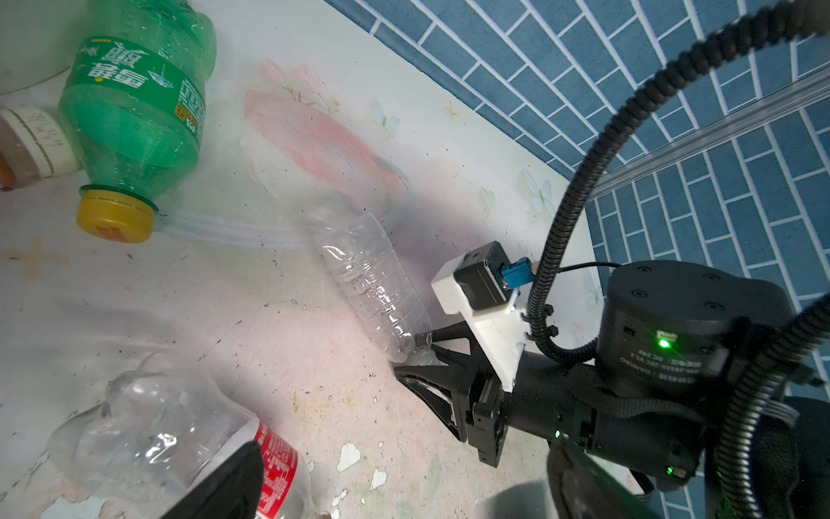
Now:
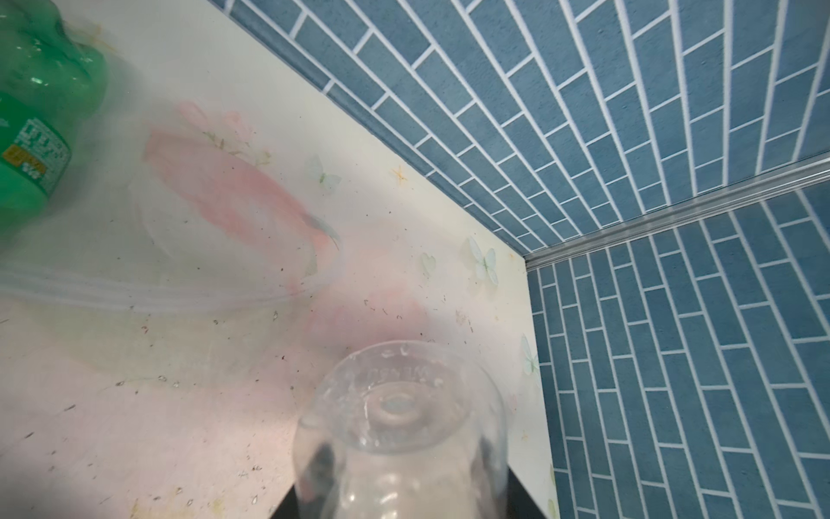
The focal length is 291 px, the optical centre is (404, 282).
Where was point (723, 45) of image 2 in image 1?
out of view
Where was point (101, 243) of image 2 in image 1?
[231, 193]
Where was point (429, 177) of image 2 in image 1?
[479, 110]
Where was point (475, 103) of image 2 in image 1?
[529, 13]
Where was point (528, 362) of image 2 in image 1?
[592, 293]
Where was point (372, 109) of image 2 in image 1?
[419, 44]
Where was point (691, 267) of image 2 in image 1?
[790, 167]
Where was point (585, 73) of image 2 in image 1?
out of view
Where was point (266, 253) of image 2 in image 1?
[350, 195]
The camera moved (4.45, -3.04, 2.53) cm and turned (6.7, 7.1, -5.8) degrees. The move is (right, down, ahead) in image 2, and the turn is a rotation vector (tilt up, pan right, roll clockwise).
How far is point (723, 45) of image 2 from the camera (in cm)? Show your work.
In image 1: out of view, so can't triangulate
Depth by eye ≈ 34.5 cm
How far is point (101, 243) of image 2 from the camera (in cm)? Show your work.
In image 1: (231, 193)
Lens distortion: small
Corrected for the turn = (231, 193) rotated by (-6.7, -7.1, 5.8) degrees = (194, 204)
Shift in x = 194 - 101 = 93 px
Pixels from centre = 194 - 404 = -210 px
Depth = (focal length · move right - pixels from centre · move ahead) / shift = (291 · 4.45 - (-210) · 2.53) / 93 = (1294.95 - (-531.3)) / 93 = 1826.25 / 93 = 19.6 cm
